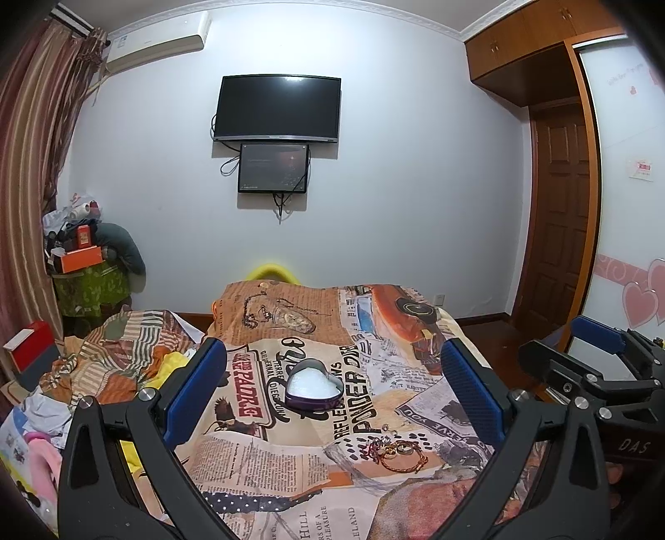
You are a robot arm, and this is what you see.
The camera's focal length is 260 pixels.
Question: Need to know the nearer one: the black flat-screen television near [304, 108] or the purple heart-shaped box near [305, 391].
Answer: The purple heart-shaped box.

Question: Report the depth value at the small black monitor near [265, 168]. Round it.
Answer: 133 cm.

